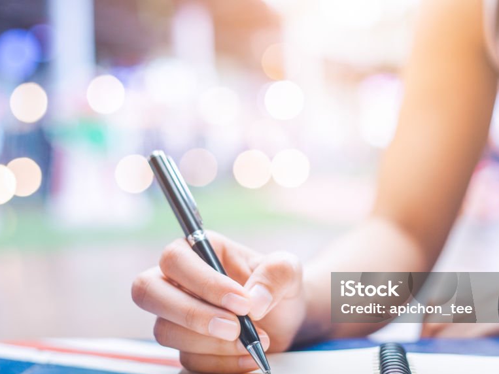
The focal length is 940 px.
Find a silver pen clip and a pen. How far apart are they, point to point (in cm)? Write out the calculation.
Silver pen clip: at (183, 188), depth ≈ 48.5 cm
Pen: at (199, 240), depth ≈ 47.2 cm
Offset in the image plane ≈ 2.8 cm
Depth offset = 48.5 - 47.2 = 1.3 cm
Distance = sqrt(offset in the image plane^2 + depth offset^2) = sqrt(2.8^2 + 1.3^2) = 3.1 cm
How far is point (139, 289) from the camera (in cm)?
46.9
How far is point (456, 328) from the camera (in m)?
0.542
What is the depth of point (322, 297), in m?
0.533
